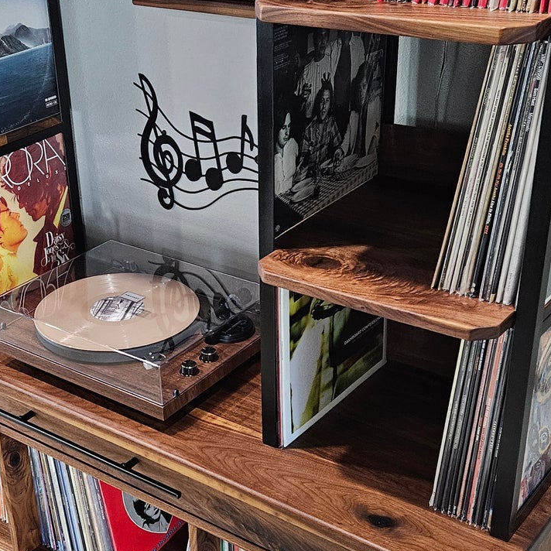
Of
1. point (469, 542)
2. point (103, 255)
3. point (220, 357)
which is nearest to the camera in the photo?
point (469, 542)

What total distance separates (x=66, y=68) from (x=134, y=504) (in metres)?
0.81

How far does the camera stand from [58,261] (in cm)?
194

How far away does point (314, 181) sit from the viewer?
1.36m

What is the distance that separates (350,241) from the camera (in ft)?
4.37

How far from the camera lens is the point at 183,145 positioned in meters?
1.76

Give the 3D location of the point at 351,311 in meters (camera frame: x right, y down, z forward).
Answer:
(0.11, 0.06, 1.52)

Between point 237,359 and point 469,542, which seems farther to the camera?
point 237,359

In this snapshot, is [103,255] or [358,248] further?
[103,255]

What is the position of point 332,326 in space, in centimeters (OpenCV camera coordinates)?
(8, 8, 146)

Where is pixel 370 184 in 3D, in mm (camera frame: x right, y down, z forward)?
(139, -135, 1504)

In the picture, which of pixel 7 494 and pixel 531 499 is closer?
pixel 531 499

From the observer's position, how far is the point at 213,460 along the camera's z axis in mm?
1424

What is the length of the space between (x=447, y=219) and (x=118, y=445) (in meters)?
0.61

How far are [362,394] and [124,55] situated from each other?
0.73 meters

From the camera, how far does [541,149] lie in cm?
107

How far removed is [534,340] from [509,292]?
6cm

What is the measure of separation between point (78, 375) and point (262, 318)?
0.39 metres

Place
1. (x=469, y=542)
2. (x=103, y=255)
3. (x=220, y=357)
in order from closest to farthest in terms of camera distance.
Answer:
(x=469, y=542) → (x=220, y=357) → (x=103, y=255)

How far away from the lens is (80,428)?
1570 millimetres

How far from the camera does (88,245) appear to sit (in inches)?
79.1

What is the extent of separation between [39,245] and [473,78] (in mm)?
888

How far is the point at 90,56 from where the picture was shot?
1809 millimetres
